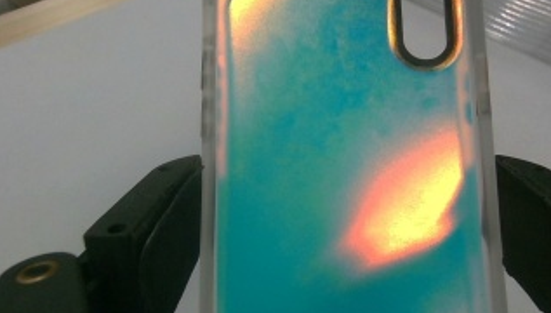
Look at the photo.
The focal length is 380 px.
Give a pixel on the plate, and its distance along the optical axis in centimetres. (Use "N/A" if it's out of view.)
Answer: N/A
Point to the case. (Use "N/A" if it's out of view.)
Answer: (341,162)
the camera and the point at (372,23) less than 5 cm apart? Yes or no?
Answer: No.
